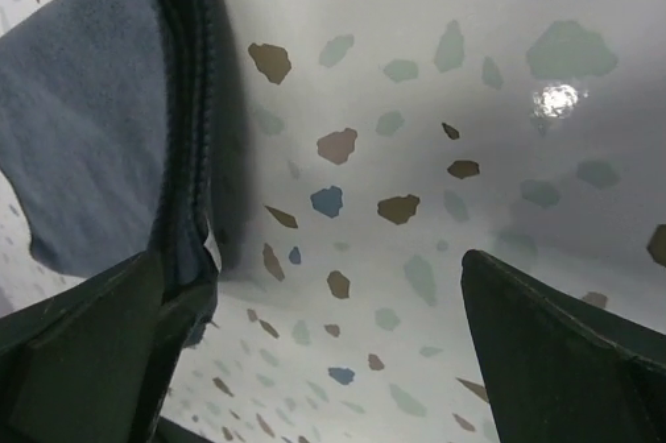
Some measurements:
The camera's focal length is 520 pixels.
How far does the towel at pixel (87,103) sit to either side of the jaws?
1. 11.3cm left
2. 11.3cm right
1
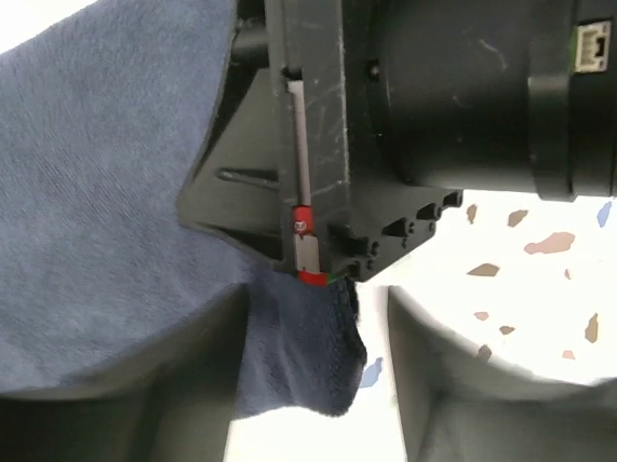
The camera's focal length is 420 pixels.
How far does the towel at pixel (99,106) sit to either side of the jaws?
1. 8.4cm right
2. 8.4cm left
2
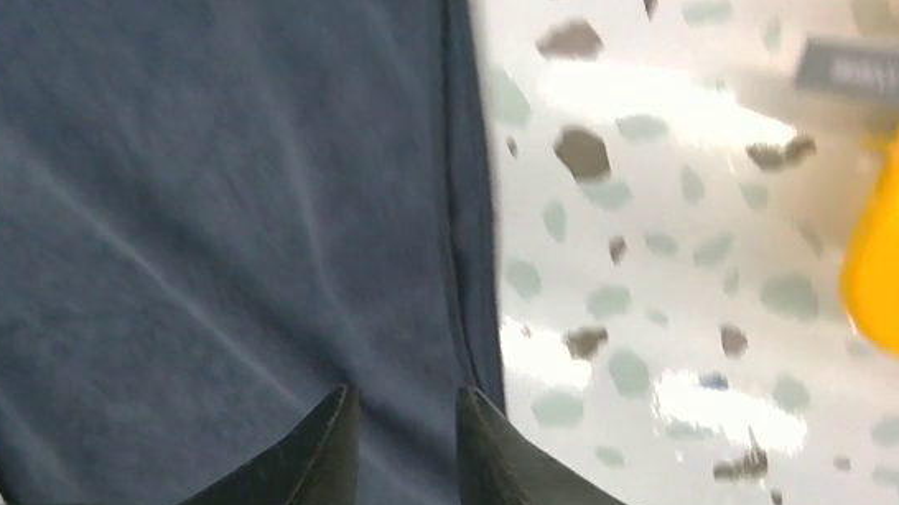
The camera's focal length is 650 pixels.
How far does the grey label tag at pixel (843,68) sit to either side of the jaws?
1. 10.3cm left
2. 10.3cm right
2
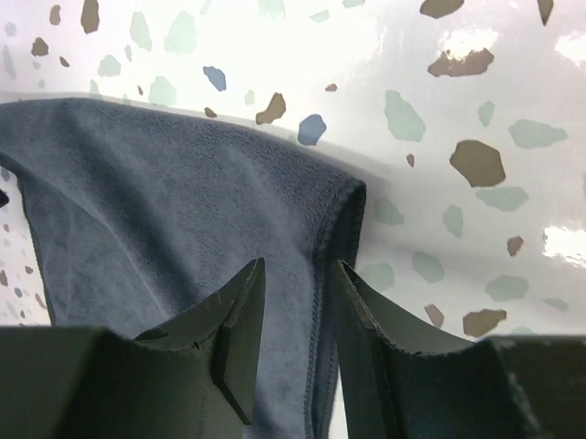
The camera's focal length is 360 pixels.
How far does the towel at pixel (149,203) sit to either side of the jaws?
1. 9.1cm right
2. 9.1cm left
2
